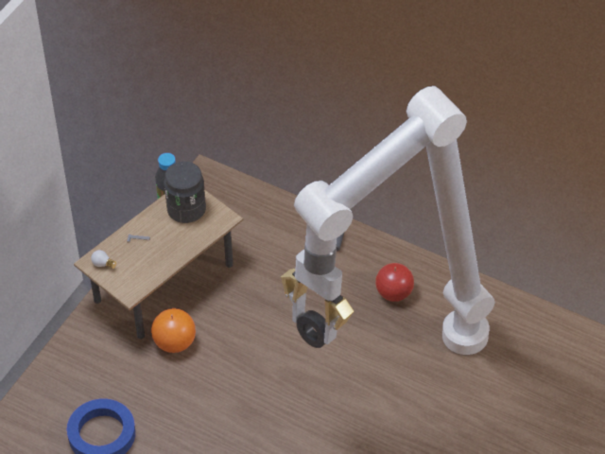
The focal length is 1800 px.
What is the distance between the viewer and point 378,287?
320.2 centimetres

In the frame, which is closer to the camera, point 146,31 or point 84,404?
point 84,404

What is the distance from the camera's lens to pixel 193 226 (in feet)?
10.467

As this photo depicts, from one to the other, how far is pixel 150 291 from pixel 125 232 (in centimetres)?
14.2

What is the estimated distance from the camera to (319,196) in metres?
2.667

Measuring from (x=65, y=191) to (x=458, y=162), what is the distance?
4.295 feet

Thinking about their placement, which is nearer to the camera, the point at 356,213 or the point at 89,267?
the point at 89,267

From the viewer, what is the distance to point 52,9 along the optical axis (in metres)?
4.631

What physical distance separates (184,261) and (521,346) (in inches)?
23.97

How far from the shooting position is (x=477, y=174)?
4.253m

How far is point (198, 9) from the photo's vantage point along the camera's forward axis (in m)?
4.624

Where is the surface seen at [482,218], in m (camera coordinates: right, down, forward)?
(0.417, -0.021, 4.167)

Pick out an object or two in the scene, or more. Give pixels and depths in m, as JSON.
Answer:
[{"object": "jar", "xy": [184, 192], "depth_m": 3.128}]

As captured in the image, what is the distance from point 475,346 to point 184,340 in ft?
1.662

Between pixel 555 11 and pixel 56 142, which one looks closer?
pixel 56 142

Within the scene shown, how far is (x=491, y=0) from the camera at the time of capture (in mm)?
4633

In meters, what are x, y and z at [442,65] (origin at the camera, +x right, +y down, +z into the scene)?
(0.350, -0.402, 4.485)

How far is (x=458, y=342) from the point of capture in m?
3.129
